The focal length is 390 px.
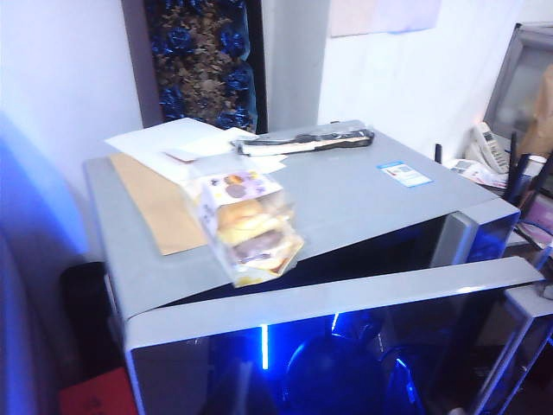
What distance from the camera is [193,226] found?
393 mm

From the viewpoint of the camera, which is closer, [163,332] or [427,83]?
[163,332]

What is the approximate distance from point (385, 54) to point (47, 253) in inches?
32.78

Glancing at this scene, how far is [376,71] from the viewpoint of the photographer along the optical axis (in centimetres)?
82.7

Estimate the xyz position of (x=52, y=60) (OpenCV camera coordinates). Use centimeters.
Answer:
(-40.2, -25.6, 68.3)

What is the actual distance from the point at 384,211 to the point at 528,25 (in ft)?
3.546

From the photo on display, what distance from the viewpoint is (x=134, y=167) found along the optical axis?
1.597ft

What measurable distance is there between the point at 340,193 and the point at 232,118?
34.9cm

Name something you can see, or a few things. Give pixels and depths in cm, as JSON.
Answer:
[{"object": "brown paper sheet", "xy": [160, 199], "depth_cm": 43.3}]

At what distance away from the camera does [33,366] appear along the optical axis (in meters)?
0.672

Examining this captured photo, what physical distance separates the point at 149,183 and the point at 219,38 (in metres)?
0.378

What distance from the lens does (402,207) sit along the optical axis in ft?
1.491

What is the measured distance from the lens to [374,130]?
655 mm

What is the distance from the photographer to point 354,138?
1.943ft

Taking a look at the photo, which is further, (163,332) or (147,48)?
(147,48)

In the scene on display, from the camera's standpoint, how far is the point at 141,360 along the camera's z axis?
0.282 m

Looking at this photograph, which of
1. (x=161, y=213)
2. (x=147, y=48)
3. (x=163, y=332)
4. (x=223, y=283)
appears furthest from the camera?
(x=147, y=48)

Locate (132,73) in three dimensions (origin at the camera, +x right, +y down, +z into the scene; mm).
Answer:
(-292, -261, 760)
